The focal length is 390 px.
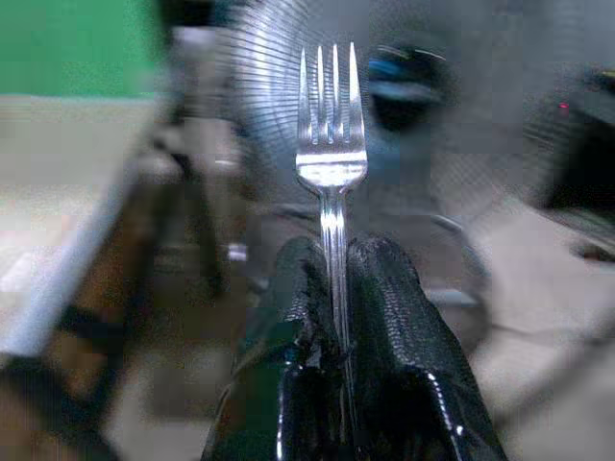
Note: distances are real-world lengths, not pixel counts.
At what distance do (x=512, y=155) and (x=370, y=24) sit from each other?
223mm

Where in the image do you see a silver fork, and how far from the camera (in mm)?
(331, 143), 122 mm

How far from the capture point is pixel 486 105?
0.428m

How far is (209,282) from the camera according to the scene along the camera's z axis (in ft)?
2.780

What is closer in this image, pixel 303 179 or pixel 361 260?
pixel 361 260

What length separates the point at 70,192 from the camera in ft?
1.061

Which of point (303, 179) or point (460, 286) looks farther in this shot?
point (460, 286)

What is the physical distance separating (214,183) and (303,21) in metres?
0.431

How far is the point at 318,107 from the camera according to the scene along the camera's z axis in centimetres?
13.0

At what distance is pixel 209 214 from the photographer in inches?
32.62

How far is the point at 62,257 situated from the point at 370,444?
263 mm

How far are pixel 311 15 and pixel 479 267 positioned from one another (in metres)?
0.449

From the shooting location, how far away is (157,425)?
2.599 ft

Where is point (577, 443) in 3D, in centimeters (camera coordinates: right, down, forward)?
(55.4, 44.6, 80.2)

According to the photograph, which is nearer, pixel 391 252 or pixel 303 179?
pixel 391 252

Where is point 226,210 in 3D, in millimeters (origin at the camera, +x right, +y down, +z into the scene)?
(-173, -33, 830)

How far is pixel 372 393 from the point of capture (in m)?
0.063

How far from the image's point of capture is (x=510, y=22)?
38.7cm
